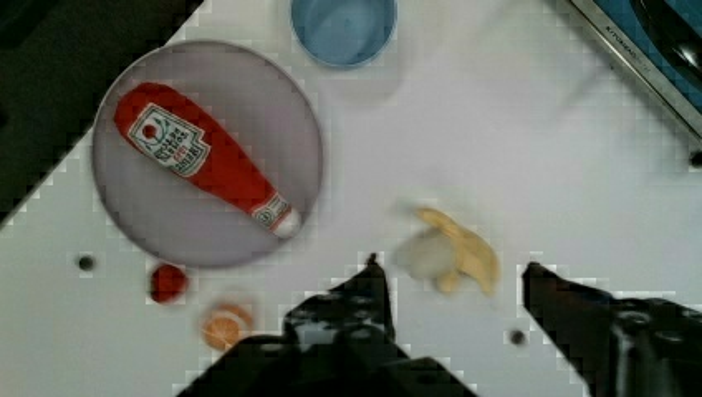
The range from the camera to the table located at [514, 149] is 588 mm.
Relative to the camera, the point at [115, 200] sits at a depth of 578 mm.
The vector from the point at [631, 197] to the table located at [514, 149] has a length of 146 mm.
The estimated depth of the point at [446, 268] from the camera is 584 mm.
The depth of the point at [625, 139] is 590 mm.
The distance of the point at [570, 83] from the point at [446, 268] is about 257 mm.
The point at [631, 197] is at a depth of 589 mm.
